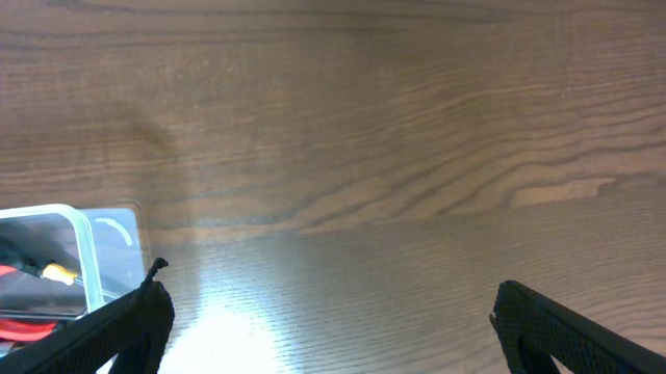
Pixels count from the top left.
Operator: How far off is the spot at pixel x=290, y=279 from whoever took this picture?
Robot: 13.1 in
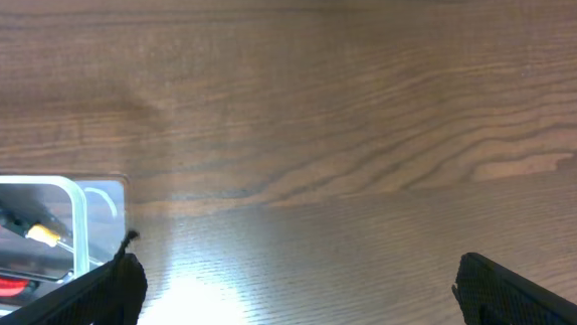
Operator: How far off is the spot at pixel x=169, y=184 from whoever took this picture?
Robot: 12.9 in
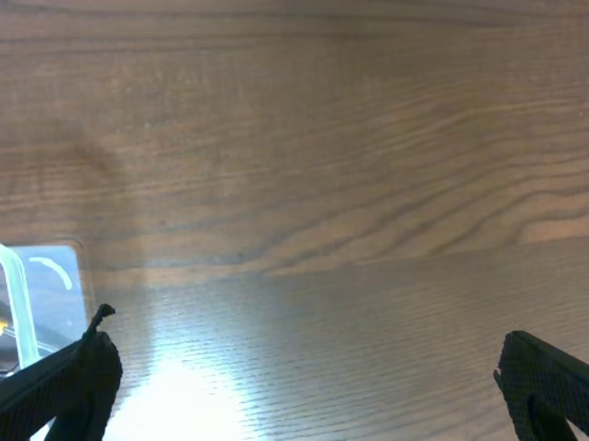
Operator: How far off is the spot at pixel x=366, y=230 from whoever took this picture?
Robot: 13.3 in
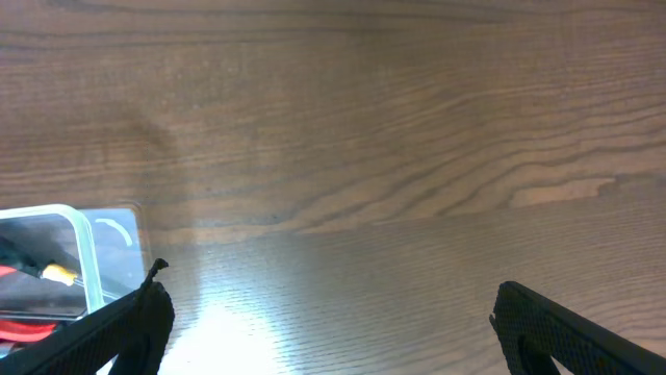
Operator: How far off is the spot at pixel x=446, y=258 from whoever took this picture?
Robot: 13.6 in
